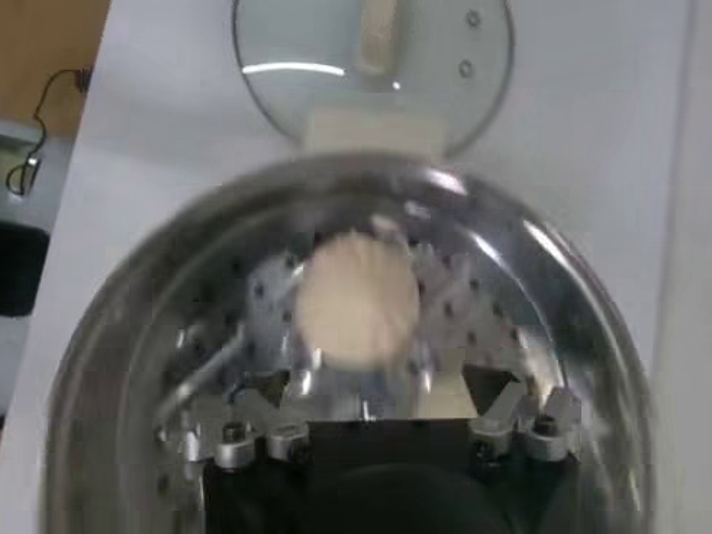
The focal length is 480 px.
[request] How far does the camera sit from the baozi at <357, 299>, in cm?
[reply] Roughly 29 centimeters
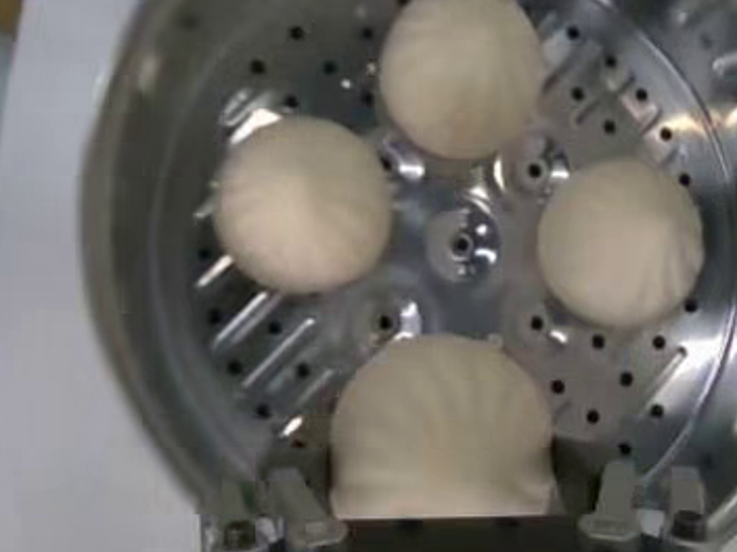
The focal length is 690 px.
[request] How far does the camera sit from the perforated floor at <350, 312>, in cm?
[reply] Roughly 31 centimeters
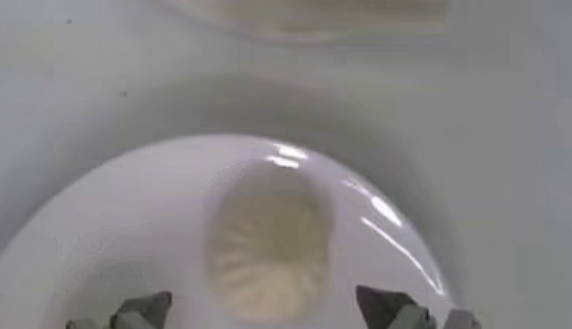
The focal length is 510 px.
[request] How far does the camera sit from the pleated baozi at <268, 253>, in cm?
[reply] Roughly 29 centimeters
